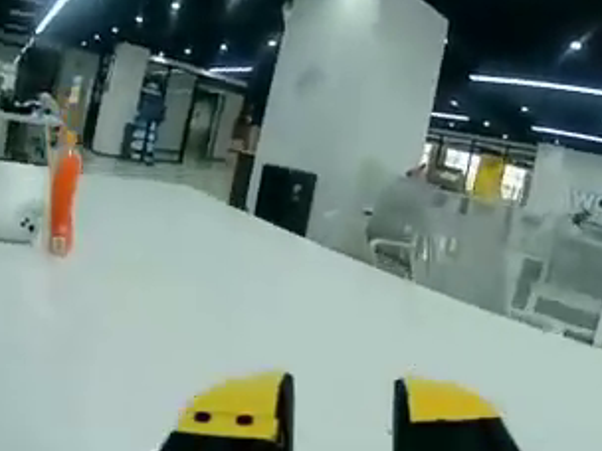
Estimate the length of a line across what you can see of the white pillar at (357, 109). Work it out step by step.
Real size: about 139.3 cm
Endpoints: (272, 89), (426, 126)
Apparent size = sqrt((426 - 272)^2 + (126 - 89)^2) = 158 px
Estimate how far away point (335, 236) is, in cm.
296.5
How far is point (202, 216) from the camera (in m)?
1.382
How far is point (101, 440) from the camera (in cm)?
28.3
